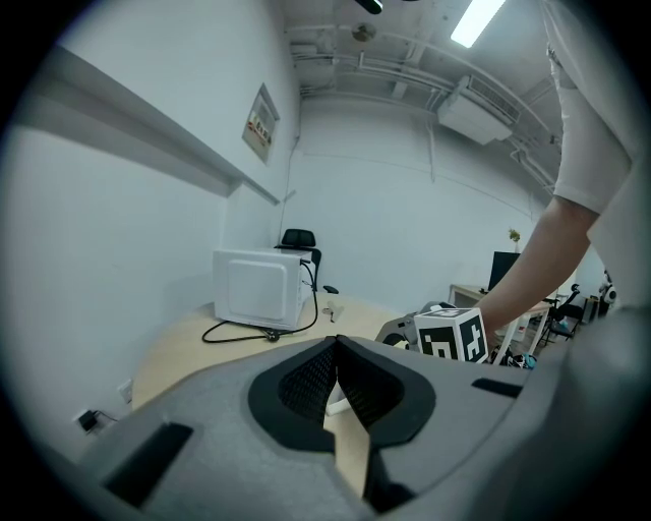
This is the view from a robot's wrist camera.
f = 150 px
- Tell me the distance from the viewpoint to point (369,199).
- 161.4 cm
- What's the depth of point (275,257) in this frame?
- 44.1 cm
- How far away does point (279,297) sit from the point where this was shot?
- 45.0 cm
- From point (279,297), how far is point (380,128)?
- 219.3 cm
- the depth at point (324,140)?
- 155.2 cm
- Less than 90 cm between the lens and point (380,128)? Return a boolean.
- false
